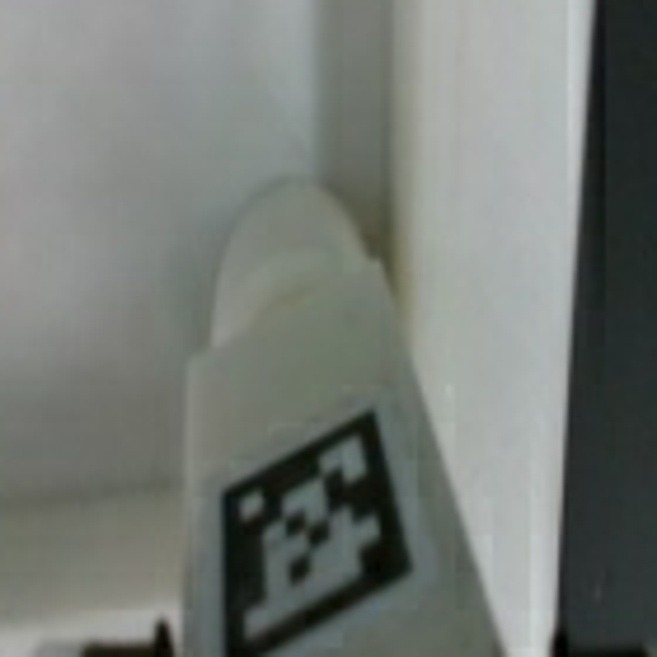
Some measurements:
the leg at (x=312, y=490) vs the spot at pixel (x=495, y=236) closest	The leg at (x=312, y=490).
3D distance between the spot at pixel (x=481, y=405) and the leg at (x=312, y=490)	5.7 centimetres.
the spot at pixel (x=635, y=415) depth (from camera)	16.5 centimetres.
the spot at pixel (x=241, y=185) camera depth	14.3 centimetres.
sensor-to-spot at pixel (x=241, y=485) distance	8.1 centimetres.
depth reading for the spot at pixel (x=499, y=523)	13.3 centimetres.
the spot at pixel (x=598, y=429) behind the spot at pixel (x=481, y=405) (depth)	3.6 centimetres.
